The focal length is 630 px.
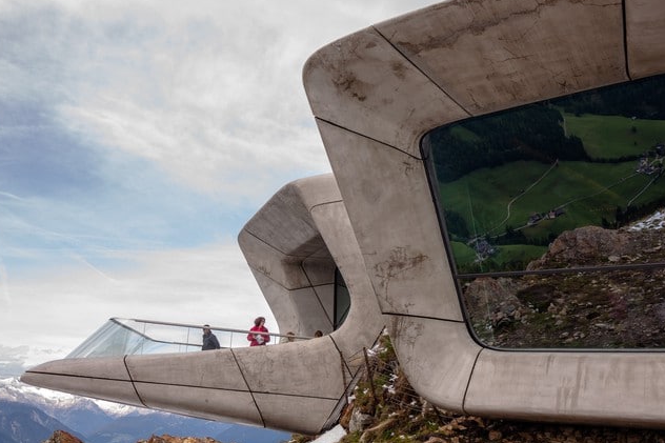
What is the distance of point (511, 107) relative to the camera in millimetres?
8267

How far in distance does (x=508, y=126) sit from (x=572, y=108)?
0.84 metres

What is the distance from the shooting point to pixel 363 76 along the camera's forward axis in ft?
28.4

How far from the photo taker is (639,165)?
7544 millimetres

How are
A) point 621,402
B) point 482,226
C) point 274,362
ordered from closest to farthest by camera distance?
point 621,402 < point 482,226 < point 274,362

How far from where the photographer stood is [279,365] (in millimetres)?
12777

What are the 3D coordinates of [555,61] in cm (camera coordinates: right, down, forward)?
(269, -193, 752)

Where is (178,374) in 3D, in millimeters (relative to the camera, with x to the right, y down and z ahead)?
(-3110, 3082, 12977)

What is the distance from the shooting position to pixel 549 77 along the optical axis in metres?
7.73

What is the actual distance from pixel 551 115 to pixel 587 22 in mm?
1368

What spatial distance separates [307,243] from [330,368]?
6041 mm

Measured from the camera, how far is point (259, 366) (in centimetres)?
1279

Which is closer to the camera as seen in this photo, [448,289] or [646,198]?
[646,198]

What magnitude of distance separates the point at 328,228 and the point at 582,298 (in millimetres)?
7847

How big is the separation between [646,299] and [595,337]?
2.66 ft

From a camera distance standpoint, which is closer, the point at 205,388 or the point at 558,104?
the point at 558,104

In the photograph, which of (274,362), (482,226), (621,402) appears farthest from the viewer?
(274,362)

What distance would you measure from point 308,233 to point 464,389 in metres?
9.51

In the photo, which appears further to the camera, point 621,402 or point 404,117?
point 404,117

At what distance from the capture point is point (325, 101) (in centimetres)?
913

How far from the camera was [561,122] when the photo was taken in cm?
797

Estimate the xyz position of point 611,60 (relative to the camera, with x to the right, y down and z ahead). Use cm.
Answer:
(326, -188, 725)

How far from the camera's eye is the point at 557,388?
25.9ft
